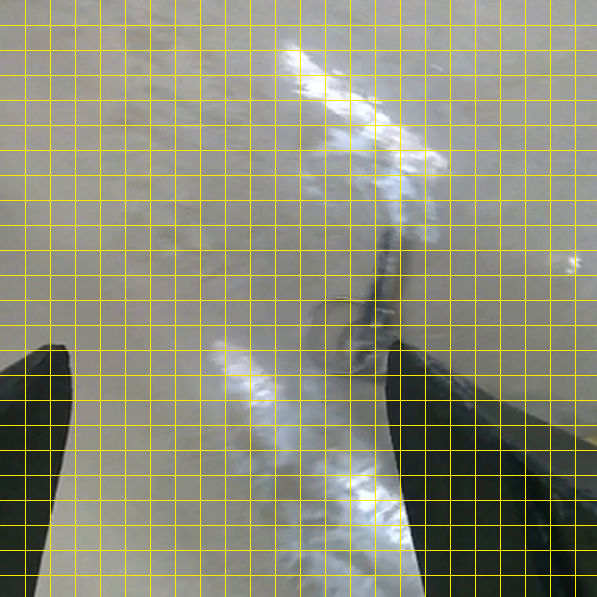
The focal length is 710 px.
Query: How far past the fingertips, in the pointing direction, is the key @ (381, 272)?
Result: 49 millimetres
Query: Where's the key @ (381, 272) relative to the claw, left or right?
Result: right
